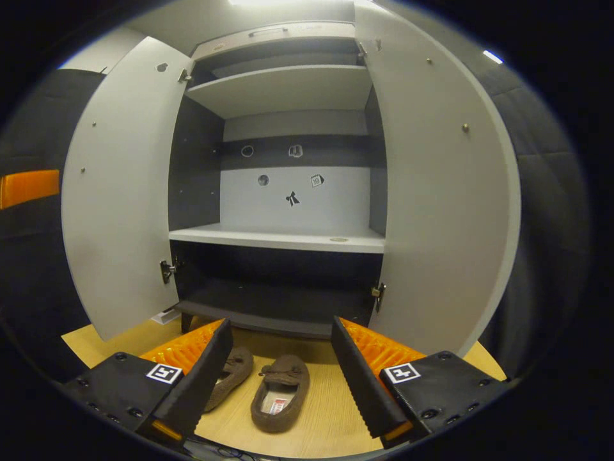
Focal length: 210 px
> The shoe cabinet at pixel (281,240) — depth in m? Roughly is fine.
0.35 meters
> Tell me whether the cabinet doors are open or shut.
Both open
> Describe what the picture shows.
A two-jawed gripper with orange and black fingers faces a white and dark grey cabinet, with a pair of brown shoes on the wood-look floor in front of it.
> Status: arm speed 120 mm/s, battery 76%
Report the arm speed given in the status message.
The arm speed is 120 mm/s.
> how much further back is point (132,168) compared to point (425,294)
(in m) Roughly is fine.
0.08 meters
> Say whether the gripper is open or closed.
It is open
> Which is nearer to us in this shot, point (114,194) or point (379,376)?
point (379,376)
